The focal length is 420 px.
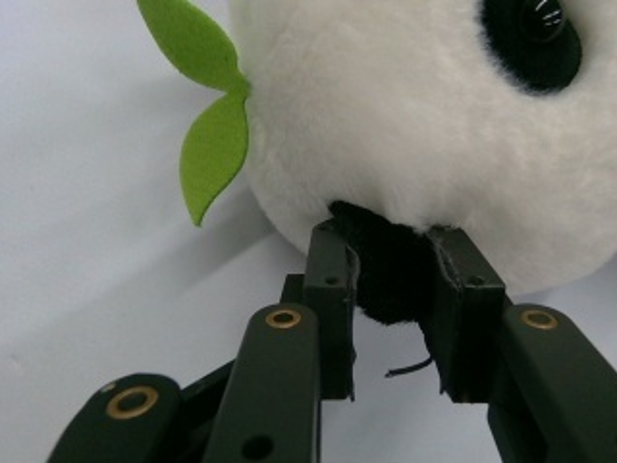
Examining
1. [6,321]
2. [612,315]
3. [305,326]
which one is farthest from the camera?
[612,315]

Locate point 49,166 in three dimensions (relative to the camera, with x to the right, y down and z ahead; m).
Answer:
(-0.079, -0.020, 0.136)

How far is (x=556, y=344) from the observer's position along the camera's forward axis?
0.060 m

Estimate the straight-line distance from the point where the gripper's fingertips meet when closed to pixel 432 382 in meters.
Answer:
0.057

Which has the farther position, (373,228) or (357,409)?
(357,409)

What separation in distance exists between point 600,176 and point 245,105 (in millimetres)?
94

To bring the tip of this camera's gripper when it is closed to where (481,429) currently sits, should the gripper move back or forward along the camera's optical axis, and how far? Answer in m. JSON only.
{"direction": "forward", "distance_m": 0.025}

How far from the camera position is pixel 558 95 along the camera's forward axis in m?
0.098

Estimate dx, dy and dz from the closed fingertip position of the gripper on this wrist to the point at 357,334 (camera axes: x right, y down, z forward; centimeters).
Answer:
(-0.4, 2.7, 2.8)

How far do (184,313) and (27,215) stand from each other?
0.053 meters

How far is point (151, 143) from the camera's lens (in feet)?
0.492

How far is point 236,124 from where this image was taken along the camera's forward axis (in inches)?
4.16

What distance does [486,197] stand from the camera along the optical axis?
3.60 inches

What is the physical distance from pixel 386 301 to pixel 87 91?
0.127m

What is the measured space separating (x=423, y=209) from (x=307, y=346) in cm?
4.6

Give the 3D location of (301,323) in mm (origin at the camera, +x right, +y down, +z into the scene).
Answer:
(-1, 15, 70)

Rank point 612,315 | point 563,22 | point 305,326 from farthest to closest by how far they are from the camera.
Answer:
point 612,315 > point 563,22 > point 305,326

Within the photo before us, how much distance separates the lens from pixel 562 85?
9.8cm

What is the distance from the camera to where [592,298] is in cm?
17.8

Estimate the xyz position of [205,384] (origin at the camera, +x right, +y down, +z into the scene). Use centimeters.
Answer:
(-1.6, 2.4, 6.6)

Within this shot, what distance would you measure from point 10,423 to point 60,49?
121 millimetres

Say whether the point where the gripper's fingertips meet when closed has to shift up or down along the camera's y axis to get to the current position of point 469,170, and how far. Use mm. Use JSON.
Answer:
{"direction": "up", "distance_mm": 22}

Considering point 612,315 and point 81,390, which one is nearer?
point 81,390

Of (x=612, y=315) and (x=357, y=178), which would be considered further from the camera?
(x=612, y=315)

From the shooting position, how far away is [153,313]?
0.126 m

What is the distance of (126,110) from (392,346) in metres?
0.124

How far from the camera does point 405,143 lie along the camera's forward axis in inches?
4.14
